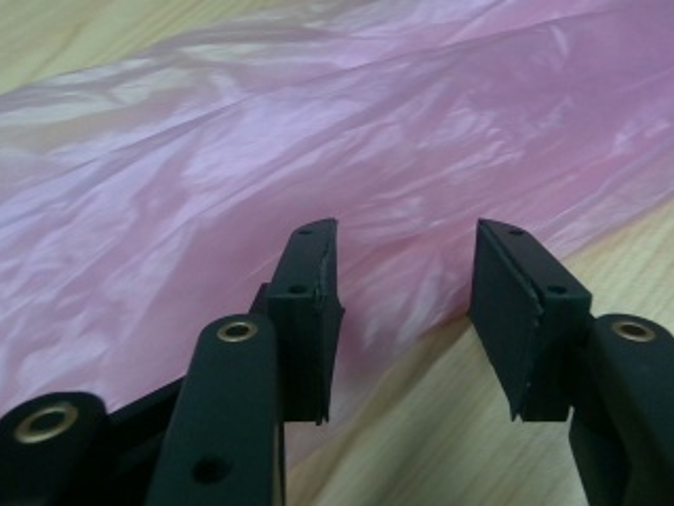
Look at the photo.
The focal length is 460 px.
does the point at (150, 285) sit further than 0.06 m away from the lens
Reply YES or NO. YES
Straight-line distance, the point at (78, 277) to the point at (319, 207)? About 6 cm apart.
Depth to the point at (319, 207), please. Depth: 11 cm.
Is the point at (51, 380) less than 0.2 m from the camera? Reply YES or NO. YES
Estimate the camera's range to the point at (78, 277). Somewhere near 11 cm.
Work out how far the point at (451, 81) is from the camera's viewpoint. Maybe 13 cm.
